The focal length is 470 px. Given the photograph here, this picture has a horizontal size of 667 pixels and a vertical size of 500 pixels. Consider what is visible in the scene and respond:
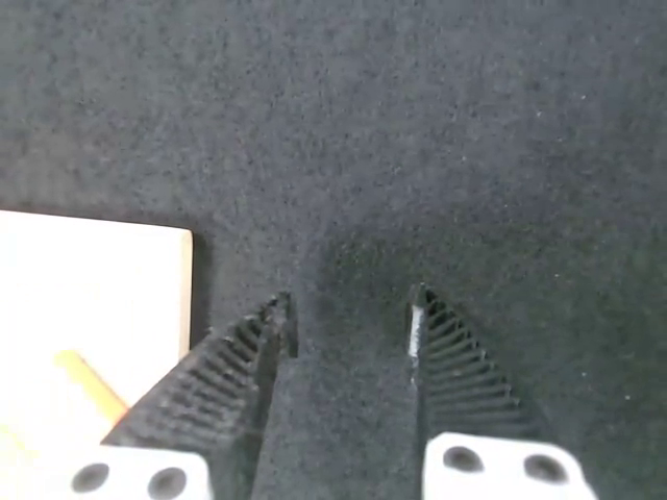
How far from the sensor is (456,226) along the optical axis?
13.0cm

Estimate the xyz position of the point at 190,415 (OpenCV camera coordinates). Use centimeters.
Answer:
(-2.8, 3.0, 8.6)

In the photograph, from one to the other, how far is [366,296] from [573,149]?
6.8 cm

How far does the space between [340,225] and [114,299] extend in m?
0.069

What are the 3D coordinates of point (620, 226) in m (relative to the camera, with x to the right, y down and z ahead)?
(0.075, -0.006, 0.127)

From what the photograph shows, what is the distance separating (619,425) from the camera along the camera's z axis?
13.5 cm

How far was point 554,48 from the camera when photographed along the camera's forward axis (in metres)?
0.123

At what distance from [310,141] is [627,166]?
8.5 cm

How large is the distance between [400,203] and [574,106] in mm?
52

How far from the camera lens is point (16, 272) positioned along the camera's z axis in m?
0.137

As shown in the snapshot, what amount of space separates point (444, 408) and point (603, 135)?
0.284ft

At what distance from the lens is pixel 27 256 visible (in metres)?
0.136

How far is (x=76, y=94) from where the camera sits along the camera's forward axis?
0.132 m

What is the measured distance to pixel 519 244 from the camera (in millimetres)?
130

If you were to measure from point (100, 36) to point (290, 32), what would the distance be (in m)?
0.053

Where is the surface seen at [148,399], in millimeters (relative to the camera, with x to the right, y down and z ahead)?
(-37, 28, 89)

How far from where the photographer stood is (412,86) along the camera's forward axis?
12.6cm

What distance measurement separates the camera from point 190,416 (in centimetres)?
8.5
